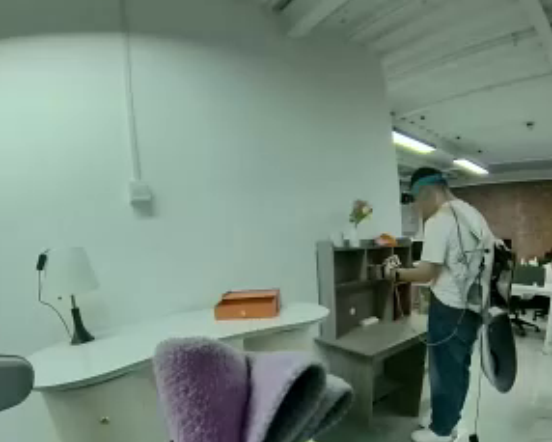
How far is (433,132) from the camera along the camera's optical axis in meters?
4.134

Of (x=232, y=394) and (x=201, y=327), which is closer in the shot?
(x=232, y=394)

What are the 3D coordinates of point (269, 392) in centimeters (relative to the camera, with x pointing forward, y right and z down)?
(8.3, -0.1, 5.4)

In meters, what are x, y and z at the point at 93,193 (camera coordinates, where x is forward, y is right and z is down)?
(1.187, -0.782, -0.164)

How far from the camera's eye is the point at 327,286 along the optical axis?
5.831 feet

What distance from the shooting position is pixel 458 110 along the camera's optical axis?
3.401 meters

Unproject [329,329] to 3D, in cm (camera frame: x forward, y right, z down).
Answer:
(176.5, 35.1, 66.3)

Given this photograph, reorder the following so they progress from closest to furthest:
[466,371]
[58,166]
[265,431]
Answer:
[265,431]
[58,166]
[466,371]

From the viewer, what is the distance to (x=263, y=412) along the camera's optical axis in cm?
7.8

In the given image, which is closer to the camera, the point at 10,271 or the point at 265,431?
the point at 265,431

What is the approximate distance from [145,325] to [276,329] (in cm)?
59.6

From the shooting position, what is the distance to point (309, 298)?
1.780 metres

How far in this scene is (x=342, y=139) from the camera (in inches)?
81.84

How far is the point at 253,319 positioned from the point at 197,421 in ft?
3.430

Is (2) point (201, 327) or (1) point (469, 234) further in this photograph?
(1) point (469, 234)

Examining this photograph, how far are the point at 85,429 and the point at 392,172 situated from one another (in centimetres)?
252.0

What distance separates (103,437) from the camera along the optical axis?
0.606 m

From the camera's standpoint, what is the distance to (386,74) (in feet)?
9.278

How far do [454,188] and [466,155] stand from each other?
87.3 centimetres

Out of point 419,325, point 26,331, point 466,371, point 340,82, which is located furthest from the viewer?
point 340,82

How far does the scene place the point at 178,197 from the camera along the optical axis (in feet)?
4.595

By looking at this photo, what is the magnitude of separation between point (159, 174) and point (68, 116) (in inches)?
19.37

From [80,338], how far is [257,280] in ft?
3.110
